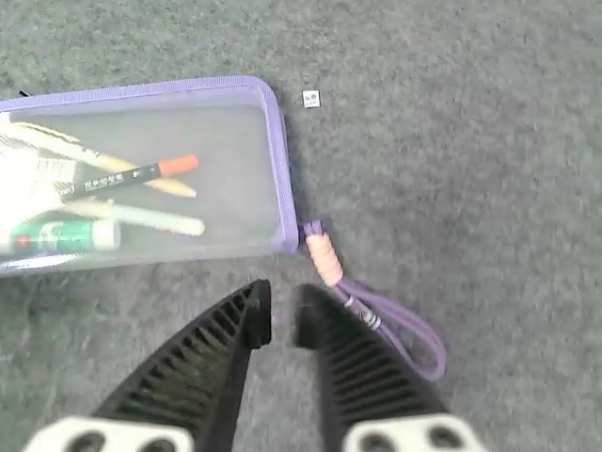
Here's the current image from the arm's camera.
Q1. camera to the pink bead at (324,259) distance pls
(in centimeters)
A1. That's 29.4 centimeters.

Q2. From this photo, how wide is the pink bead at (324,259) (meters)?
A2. roughly 0.016 meters

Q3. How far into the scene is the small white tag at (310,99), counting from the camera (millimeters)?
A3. Its depth is about 330 millimeters.

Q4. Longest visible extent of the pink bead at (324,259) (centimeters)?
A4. around 3.8 centimeters

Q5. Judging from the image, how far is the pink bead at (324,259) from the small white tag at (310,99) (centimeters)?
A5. That's roughly 12.7 centimeters.

